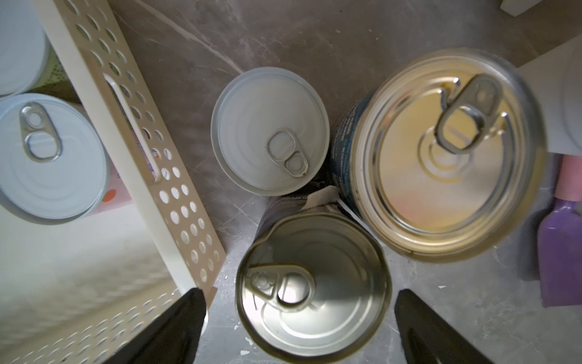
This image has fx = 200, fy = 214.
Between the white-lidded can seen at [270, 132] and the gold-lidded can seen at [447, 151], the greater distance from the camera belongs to the white-lidded can.
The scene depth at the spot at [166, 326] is 2.9 inches.
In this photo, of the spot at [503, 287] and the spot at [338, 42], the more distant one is the spot at [503, 287].
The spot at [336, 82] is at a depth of 7.4 inches.
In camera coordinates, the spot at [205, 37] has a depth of 7.0 inches.
